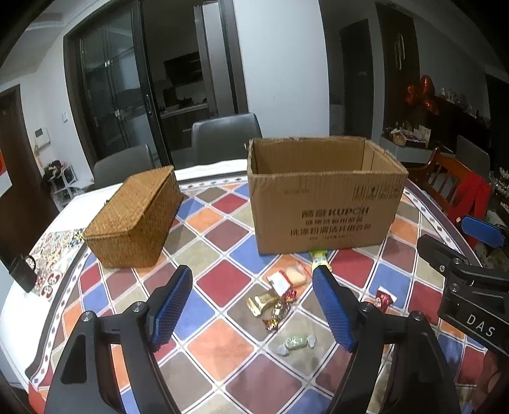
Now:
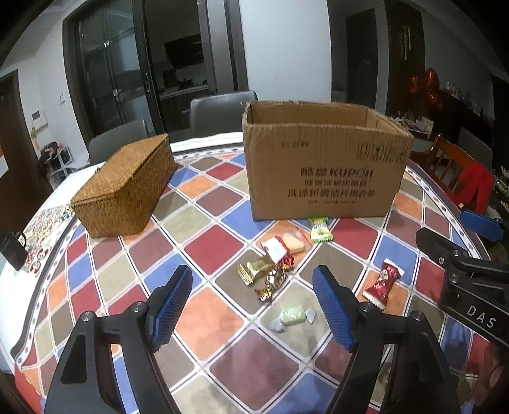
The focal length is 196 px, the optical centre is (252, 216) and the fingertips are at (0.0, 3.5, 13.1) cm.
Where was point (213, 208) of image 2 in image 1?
[221, 242]
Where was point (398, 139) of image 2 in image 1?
[392, 177]
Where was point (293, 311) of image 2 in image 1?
[296, 338]
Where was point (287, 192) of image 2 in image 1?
[289, 232]
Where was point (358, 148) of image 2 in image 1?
[354, 190]
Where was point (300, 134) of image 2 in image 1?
[301, 182]
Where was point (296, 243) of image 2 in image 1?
[298, 276]
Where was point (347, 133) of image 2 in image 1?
[344, 178]
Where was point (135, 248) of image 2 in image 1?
[150, 281]
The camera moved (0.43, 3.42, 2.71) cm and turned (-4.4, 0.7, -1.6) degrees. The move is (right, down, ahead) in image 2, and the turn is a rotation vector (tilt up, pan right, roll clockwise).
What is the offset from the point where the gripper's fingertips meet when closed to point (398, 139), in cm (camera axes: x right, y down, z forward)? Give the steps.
Same point in image 1: (392, 177)
Lens distortion: too large to triangulate
Depth by eye ≈ 18.2 cm
Right of the camera ≈ 18.5 cm
Down from the camera ≈ -9.8 cm
From the fingertips = (right, down, depth) - fingertips = (18.5, -9.8, 18.2) - (0.0, 3.5, 13.1) = (18.5, -13.3, 5.1) cm
Is that point where the fingertips would close? no
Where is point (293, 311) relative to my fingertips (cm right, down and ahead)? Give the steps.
Same point in image 1: (296, 338)
Lens distortion: too large to triangulate
Depth by eye ≈ 18.5 cm
Right of the camera ≈ 4.3 cm
Down from the camera ≈ 10.0 cm
From the fingertips = (right, down, depth) - fingertips = (4.3, 10.0, 18.5) - (0.0, 3.5, 13.1) = (4.3, 6.5, 5.4) cm
Is that point where the fingertips would close? no
